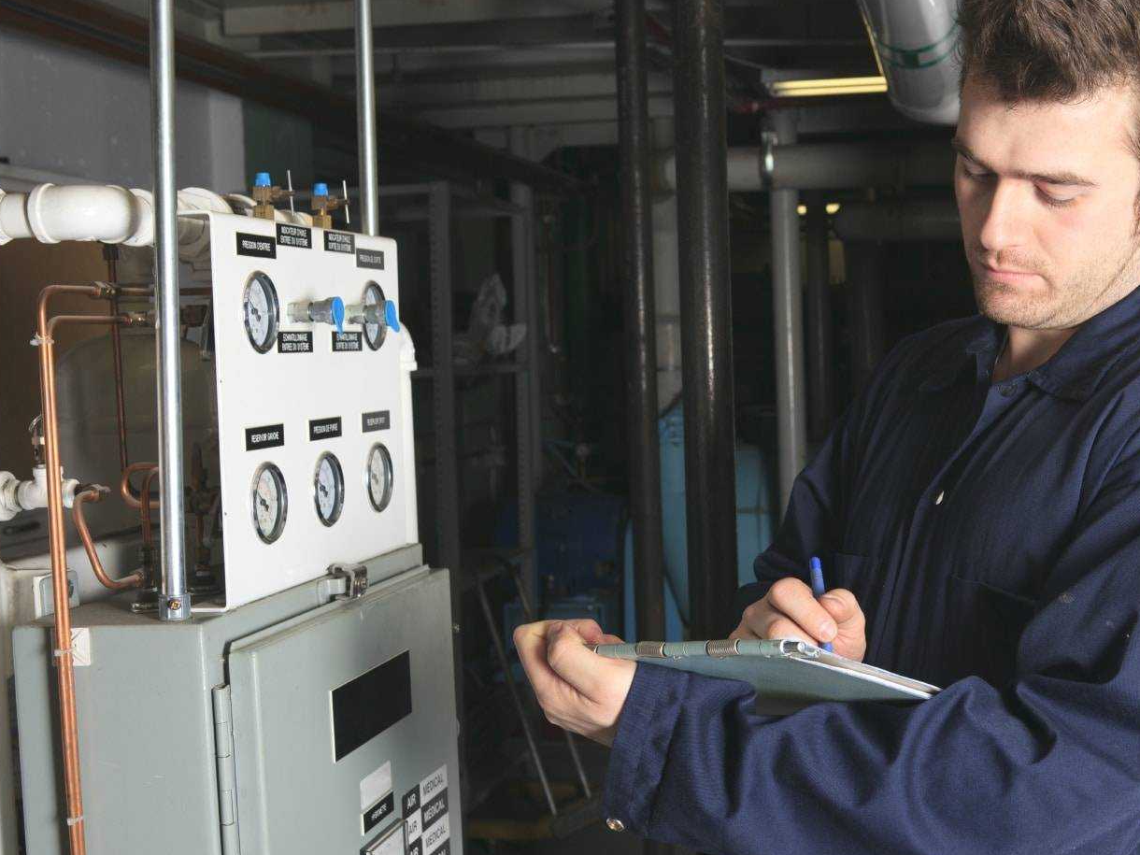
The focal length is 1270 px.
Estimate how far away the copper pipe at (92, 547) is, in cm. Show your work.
Endpoints: (82, 486), (124, 591)
Physical span ≈ 12.2 cm
Span in the image = sqrt((124 - 82)^2 + (591 - 486)^2) = 113 px
Depth = focal length * physical span / span in the image = 1270 * 12.2 / 113 = 137.1 cm
